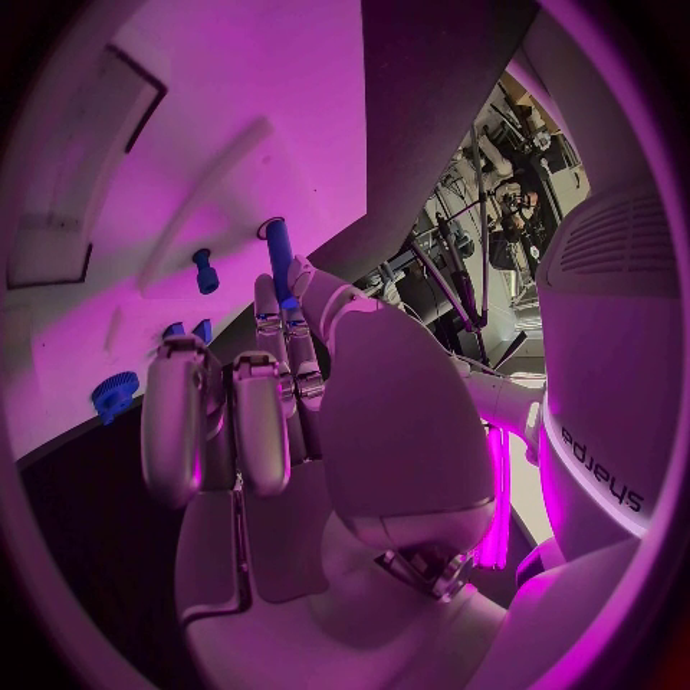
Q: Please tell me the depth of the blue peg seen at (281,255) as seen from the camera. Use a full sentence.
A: The estimated depth of the blue peg seen at (281,255) from the camera is 12.2 centimeters.
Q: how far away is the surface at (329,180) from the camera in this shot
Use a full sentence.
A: The distance between the lens and the surface at (329,180) is 12.6 centimeters.
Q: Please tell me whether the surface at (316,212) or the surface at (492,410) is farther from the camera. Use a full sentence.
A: Of the surface at (316,212) and the surface at (492,410), the more remote from the camera is the surface at (492,410).
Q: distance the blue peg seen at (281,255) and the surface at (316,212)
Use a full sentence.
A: Taking depth into account, the blue peg seen at (281,255) and the surface at (316,212) are 5.8 centimeters apart.
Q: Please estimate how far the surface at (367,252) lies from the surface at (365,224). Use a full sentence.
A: The surface at (367,252) and the surface at (365,224) are 13.8 centimeters apart.
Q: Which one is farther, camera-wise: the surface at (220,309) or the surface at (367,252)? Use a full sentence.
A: Out of the surface at (220,309) and the surface at (367,252), the one further from the camera is the surface at (367,252).
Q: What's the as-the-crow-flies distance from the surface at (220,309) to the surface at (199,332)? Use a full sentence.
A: The surface at (220,309) and the surface at (199,332) are 3.1 centimeters apart.
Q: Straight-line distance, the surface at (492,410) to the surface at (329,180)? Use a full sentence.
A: The actual distance between the surface at (492,410) and the surface at (329,180) is close to 46.6 centimeters.
